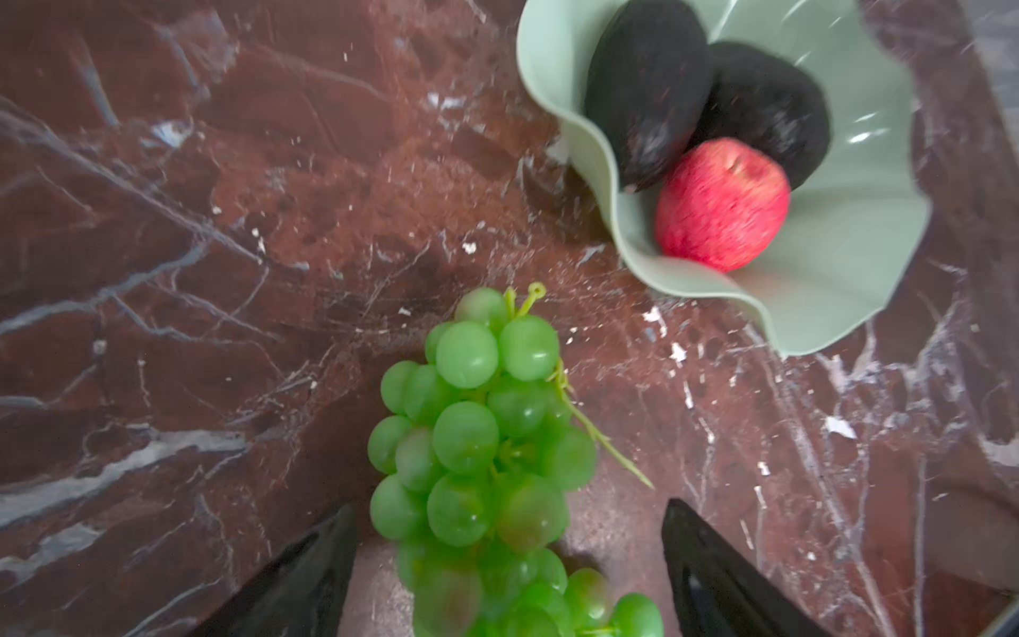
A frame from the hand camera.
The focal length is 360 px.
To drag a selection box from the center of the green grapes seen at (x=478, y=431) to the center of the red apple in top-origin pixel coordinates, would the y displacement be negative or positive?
negative

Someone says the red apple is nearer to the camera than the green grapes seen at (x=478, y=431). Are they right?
no

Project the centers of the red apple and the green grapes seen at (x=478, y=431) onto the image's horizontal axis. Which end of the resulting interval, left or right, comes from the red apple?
right

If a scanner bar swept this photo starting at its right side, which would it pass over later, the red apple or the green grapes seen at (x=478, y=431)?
the green grapes

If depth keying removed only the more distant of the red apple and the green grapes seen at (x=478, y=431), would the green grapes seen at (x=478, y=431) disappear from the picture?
no

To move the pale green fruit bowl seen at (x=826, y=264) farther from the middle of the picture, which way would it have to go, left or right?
right

